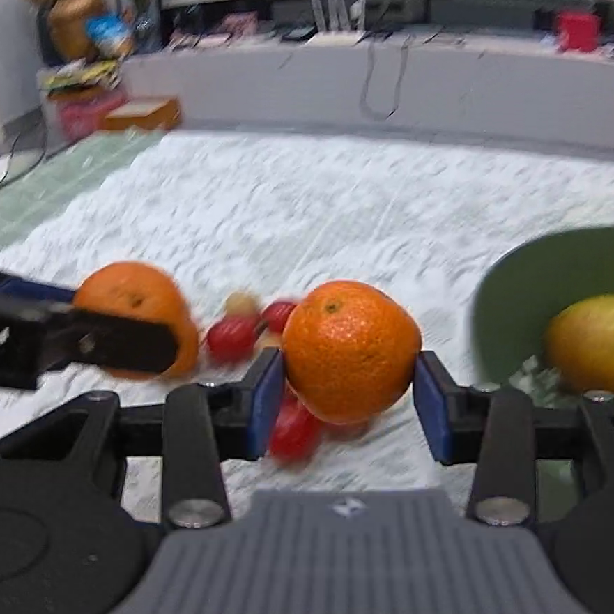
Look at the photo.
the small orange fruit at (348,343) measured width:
39 millimetres.
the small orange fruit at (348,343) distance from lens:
135 millimetres.
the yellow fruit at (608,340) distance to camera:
247 millimetres.
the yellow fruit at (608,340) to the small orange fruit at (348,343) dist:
178 millimetres.
